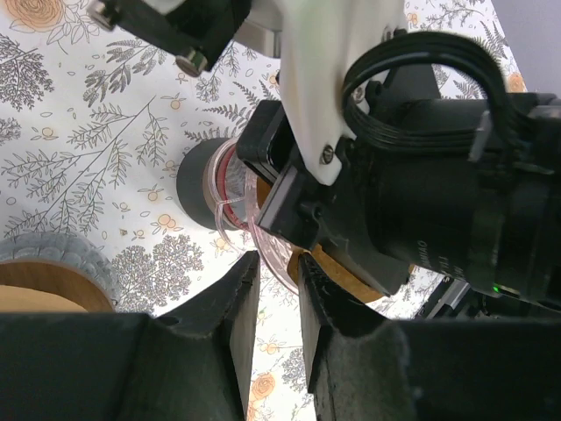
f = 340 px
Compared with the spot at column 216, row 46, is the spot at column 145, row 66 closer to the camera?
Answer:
Nope.
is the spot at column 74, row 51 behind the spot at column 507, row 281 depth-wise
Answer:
Yep.
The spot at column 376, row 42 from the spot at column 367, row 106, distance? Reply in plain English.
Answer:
They're about 17 mm apart.
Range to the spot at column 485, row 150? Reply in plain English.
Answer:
Depth: 81 mm.
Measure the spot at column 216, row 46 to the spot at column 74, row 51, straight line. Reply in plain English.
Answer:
approx 286 mm
